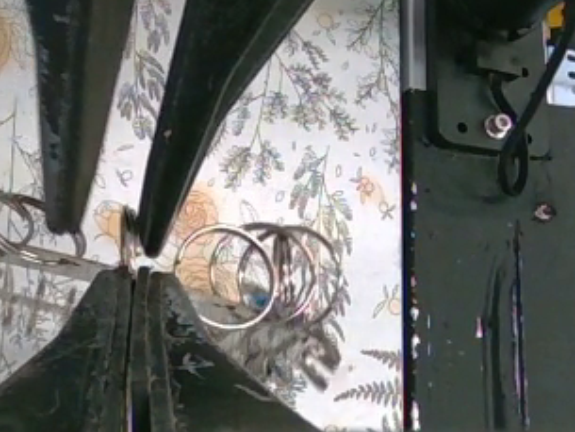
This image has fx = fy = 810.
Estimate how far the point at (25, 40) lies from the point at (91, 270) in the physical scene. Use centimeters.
12.2

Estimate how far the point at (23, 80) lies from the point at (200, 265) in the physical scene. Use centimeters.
12.7

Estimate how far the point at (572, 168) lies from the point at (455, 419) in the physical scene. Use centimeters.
16.1

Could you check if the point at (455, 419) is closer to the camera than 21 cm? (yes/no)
no

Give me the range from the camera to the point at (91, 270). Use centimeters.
37.6

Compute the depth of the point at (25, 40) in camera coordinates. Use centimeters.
39.3

